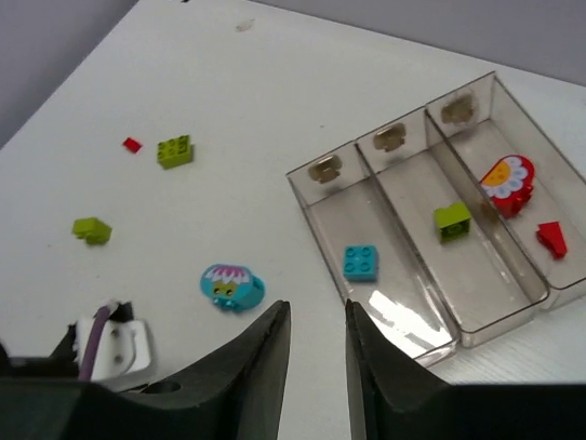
Lateral offset direction of the tray at (573, 174) relative to the TCP: left or right? Right
How far does the arm still need to advance before the fingertips are even with the tray at (573, 174)? Roughly is fine. 22 cm
